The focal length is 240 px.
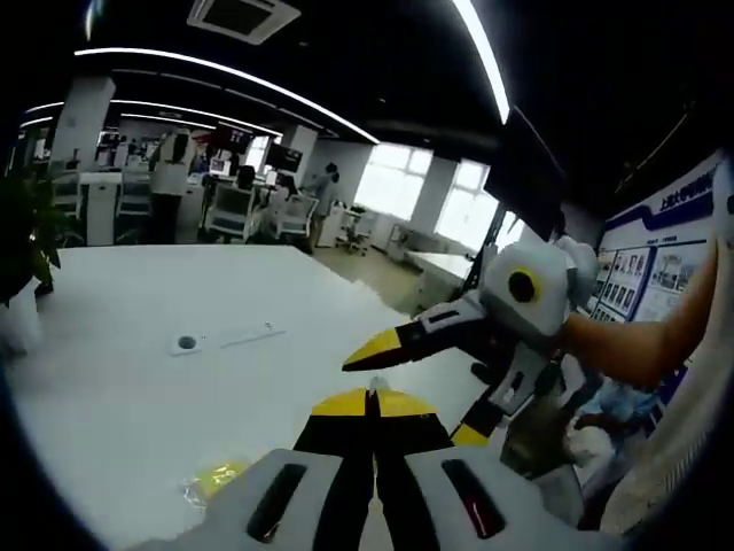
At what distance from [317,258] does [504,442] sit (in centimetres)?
346.2

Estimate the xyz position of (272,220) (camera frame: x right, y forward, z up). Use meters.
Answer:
(-1.290, 2.922, 0.715)

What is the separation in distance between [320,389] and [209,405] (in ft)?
0.706

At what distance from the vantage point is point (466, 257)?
4.020 meters

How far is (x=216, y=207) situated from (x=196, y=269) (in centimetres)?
190.4

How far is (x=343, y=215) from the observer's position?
4.547 m

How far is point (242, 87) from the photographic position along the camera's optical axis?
3335 mm

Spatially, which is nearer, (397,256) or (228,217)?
(228,217)

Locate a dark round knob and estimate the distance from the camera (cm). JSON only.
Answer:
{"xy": [186, 342], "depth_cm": 37.4}

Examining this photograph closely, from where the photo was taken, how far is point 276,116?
522.4cm

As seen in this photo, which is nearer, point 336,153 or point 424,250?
point 424,250

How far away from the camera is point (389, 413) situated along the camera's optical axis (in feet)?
0.256

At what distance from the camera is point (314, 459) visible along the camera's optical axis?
5.0 cm

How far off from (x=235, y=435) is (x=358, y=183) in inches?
236.19

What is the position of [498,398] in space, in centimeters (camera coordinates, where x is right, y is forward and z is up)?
(8.5, 13.1, -8.2)

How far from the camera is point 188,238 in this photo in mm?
2264

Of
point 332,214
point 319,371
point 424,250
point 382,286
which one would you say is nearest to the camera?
point 319,371

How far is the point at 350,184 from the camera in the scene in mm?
5804
